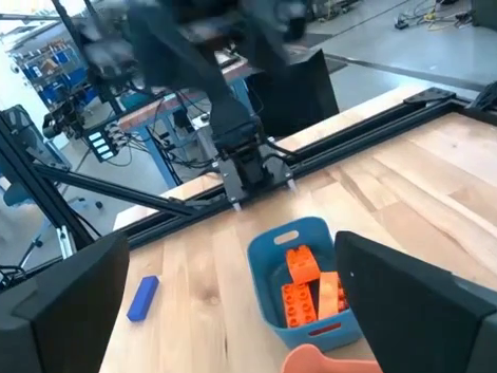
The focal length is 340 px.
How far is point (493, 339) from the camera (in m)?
0.056
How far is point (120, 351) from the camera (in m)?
0.458
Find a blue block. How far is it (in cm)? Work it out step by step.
Position in the image: (136, 315)
Opposite edges: (133, 321), (153, 276)
Size in pixels = sqrt((153 - 133)^2 + (321 - 276)^2) = 49 px
True size ≈ 7.5 cm
Depth = focal length * true size / size in pixels = 340 * 7.5 / 49 = 52.0 cm
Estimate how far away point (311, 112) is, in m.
2.369
